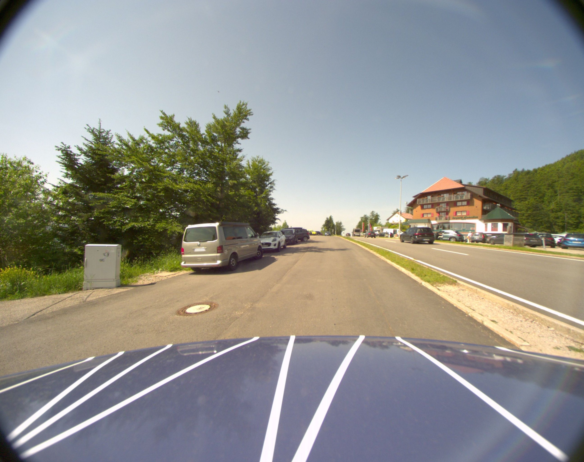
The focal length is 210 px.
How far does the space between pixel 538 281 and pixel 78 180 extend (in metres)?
18.9

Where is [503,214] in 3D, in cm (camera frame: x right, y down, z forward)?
(5410, -480, 5273)

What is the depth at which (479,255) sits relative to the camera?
11.4m

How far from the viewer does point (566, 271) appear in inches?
285

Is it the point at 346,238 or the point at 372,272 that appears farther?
the point at 346,238

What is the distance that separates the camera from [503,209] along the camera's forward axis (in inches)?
2460

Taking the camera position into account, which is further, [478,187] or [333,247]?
[478,187]

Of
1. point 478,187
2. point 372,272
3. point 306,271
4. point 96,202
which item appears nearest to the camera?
point 372,272

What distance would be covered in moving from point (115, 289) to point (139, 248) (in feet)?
23.1

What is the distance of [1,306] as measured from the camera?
523 cm

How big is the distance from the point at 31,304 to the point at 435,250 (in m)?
19.2

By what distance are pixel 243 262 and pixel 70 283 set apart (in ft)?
21.1

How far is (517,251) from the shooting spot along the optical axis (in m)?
12.5

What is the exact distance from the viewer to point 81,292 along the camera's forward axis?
599cm

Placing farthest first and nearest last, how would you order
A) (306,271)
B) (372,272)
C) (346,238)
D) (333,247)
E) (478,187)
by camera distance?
(478,187) > (346,238) > (333,247) > (306,271) > (372,272)

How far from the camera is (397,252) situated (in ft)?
42.6

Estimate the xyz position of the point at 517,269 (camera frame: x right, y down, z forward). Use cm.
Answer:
(843, 134, 770)

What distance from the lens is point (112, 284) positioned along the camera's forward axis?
6229 millimetres

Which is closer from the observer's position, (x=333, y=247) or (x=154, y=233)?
(x=154, y=233)

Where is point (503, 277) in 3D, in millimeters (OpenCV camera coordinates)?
(6570, 1369, 6414)

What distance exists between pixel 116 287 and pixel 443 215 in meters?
77.0

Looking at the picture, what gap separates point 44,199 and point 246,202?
1238 cm

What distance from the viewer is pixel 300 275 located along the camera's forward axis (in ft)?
24.7
